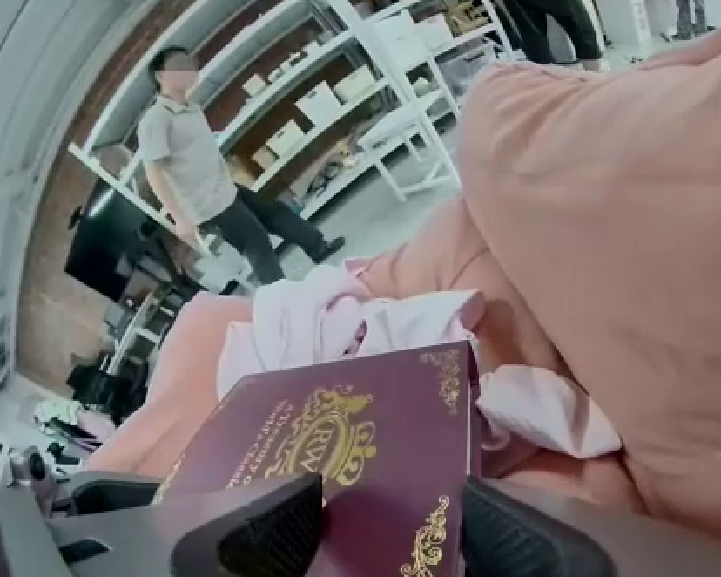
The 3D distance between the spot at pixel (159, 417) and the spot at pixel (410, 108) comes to 154.9 cm.
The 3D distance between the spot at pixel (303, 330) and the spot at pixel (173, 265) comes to 212.1 cm.
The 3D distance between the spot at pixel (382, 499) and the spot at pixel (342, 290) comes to 26.8 cm.
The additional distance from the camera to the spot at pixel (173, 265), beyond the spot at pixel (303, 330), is 158.6 cm.
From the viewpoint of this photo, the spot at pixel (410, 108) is 125.7 cm away.
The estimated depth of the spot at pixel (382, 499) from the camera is 7.8 cm.
